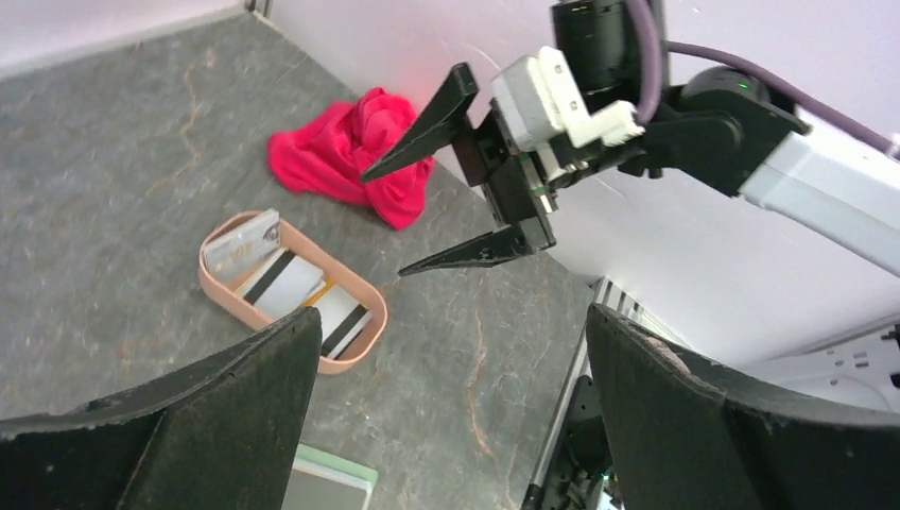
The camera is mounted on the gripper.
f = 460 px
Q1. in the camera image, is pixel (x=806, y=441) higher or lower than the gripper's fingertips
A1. In the camera image, pixel (x=806, y=441) appears lower than the gripper's fingertips.

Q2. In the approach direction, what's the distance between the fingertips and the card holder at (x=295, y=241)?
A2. Roughly 251 mm.

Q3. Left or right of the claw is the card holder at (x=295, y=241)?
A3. Left for the card holder at (x=295, y=241).

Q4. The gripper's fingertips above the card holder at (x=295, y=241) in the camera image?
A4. No.

